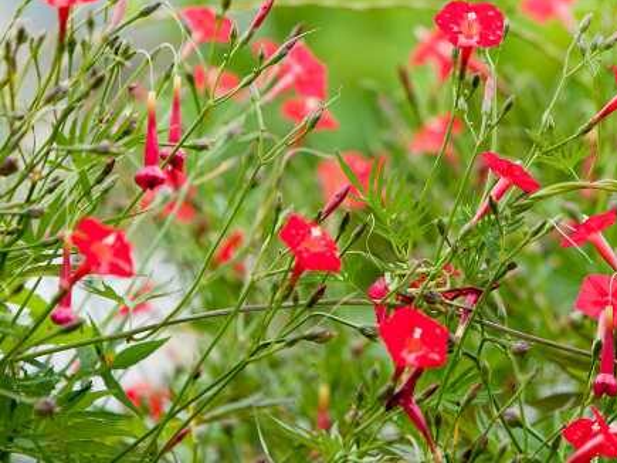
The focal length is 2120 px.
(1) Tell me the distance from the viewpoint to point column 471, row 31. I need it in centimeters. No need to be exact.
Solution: That's 65 centimeters.
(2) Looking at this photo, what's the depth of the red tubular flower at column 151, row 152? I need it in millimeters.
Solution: About 615 millimeters.
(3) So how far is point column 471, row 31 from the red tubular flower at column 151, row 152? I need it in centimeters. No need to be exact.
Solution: About 11 centimeters apart.
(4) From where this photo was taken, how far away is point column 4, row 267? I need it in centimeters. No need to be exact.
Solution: I'd say 62 centimeters.
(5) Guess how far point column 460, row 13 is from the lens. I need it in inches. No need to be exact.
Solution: About 26 inches from the camera.
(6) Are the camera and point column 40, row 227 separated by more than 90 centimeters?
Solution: No.
